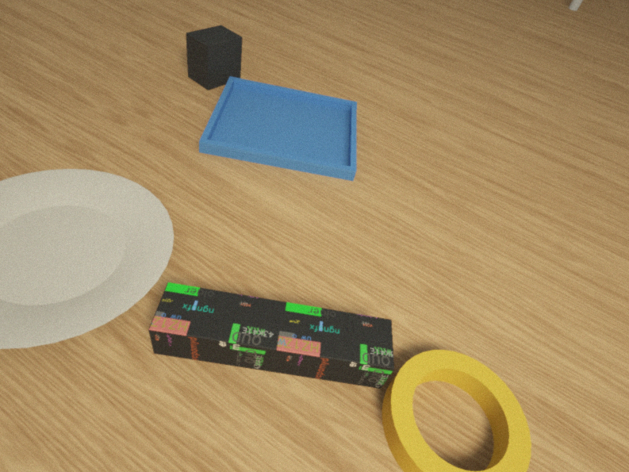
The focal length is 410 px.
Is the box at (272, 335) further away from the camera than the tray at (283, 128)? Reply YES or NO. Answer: NO.
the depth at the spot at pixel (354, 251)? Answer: I'd say 17.6 in.
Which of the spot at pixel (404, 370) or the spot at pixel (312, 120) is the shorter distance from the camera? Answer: The spot at pixel (404, 370) is closer.
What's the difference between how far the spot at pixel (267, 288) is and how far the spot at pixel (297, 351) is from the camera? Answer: Approximately 3.2 in.
